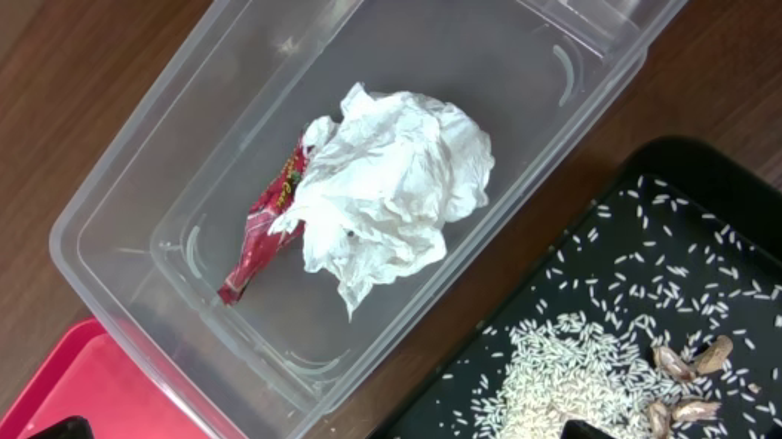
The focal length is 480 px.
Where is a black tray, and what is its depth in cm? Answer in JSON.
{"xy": [745, 303], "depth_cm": 27.2}
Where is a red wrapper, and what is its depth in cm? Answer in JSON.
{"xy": [258, 243], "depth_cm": 33.0}
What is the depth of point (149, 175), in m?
0.30
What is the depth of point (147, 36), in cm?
39.1
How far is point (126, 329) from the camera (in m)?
0.26
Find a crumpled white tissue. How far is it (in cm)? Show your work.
Location: (391, 193)
Opposite edges: (303, 259), (464, 112)
Apparent size = √((464 − 303)² + (259 − 112)²) = 218 px
True size ≈ 13.3 cm
Depth = focal length × true size / apparent size = 480 × 13.3 / 218 = 29.3 cm
